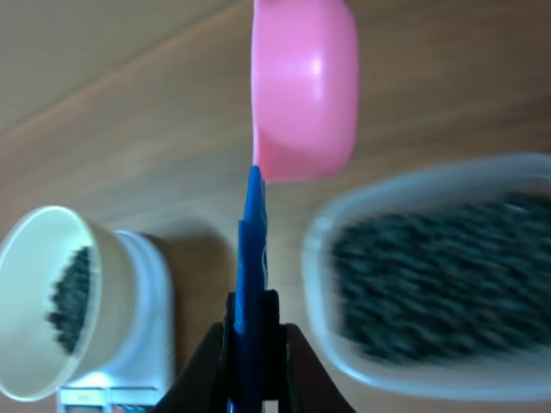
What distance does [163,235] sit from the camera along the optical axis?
40.1 centimetres

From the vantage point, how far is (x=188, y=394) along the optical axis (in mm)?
60

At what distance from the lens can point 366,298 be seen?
0.235 m

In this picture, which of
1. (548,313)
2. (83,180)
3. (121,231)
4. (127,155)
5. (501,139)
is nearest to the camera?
(548,313)

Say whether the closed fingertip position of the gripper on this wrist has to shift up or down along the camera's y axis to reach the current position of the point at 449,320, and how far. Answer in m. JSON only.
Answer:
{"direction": "down", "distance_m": 0.032}

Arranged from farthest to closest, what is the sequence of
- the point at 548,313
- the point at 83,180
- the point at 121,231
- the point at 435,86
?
the point at 83,180 → the point at 121,231 → the point at 435,86 → the point at 548,313

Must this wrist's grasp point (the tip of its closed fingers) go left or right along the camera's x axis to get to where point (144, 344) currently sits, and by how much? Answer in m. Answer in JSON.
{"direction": "left", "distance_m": 0.120}

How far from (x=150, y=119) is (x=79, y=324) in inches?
9.75

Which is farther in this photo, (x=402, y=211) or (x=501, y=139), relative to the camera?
(x=501, y=139)

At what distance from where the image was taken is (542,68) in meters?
0.271

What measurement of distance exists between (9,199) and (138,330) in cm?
40.1

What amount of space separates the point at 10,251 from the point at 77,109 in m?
0.263

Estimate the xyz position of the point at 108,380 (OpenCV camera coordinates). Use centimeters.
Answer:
(-16.7, 17.4, 36.1)

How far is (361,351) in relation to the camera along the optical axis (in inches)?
8.79

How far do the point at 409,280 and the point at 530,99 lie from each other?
16.0cm

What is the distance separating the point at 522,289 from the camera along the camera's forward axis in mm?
216

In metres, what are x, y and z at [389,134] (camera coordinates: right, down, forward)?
(0.094, -0.059, 0.311)

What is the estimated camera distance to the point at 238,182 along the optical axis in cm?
37.0

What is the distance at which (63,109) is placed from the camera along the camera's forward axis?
557mm

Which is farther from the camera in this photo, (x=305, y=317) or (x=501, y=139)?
(x=305, y=317)

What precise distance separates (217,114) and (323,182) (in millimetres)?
153

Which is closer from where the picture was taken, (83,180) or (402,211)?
(402,211)

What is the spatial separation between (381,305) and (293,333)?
0.536 feet

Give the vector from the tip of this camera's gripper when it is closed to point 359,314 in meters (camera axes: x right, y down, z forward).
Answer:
(0.057, 0.032, 0.138)

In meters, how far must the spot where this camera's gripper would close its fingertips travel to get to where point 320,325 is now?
0.142

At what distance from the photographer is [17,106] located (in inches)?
22.74

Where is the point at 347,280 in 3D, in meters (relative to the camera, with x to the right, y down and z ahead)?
(0.045, 0.047, 0.239)
